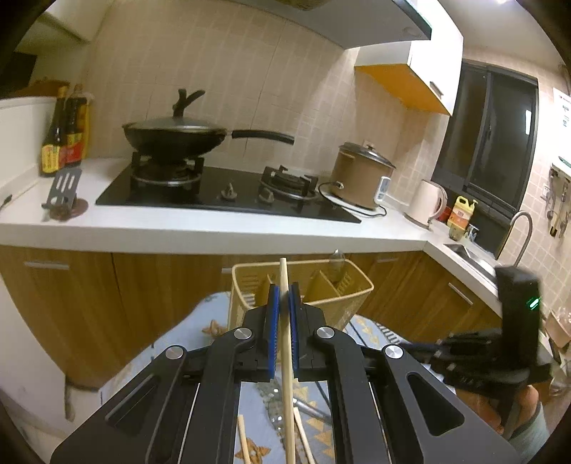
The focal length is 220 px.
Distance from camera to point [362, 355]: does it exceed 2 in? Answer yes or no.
Yes
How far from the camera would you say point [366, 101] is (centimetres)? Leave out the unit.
99.9
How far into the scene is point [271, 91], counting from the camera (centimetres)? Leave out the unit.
80.0
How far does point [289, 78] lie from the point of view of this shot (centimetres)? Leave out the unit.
79.5
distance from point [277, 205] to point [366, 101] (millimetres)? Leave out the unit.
925
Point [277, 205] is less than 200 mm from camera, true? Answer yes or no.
No
